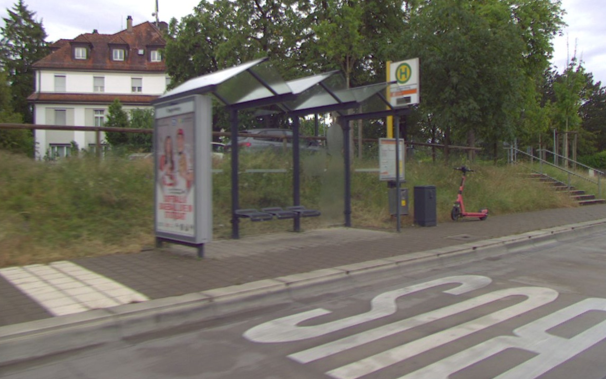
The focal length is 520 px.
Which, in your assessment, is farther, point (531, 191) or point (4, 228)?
point (531, 191)

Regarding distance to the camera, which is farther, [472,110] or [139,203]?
[472,110]

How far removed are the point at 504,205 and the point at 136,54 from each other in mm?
44566

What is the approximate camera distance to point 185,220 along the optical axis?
749cm

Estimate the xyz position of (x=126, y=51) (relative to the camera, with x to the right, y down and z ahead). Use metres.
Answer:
(-17.66, -13.25, 50.67)

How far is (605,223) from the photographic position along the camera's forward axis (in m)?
12.3

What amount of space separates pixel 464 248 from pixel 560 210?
25.7 ft

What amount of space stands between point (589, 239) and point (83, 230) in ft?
30.6

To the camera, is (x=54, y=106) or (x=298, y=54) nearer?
(x=298, y=54)

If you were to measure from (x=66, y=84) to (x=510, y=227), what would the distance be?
154ft

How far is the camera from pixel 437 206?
12429 millimetres

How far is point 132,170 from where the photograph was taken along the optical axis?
10158 mm

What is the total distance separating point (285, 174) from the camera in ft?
40.9

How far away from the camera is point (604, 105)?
78882 millimetres

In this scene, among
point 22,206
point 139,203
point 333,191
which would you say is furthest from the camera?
point 333,191

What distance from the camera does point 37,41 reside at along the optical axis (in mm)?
58966

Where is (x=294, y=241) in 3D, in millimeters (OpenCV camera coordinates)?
(-160, 830, 8874)

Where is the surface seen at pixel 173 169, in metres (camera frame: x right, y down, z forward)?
(-1.94, -0.28, 7.71)

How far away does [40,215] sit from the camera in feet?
26.8

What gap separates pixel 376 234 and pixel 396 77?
3.58 metres

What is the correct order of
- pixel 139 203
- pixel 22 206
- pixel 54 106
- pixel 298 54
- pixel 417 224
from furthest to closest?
pixel 54 106, pixel 298 54, pixel 417 224, pixel 139 203, pixel 22 206

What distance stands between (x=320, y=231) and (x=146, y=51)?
46.0 meters

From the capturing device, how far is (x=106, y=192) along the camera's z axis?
925 cm
